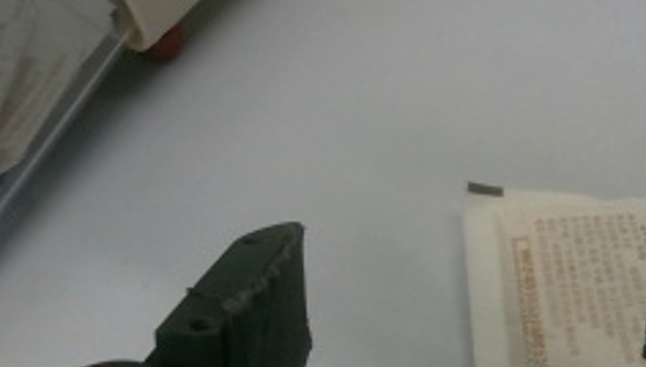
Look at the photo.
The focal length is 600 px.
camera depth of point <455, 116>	7 inches.
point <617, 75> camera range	7 inches.
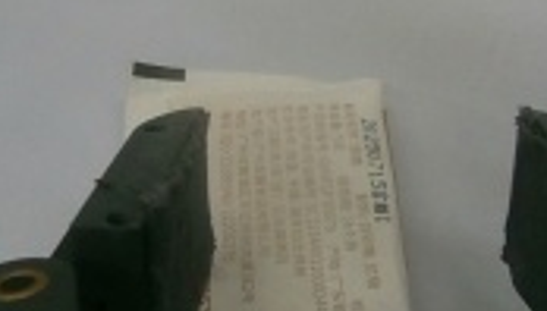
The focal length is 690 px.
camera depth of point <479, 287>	5 inches.
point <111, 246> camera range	3 inches.
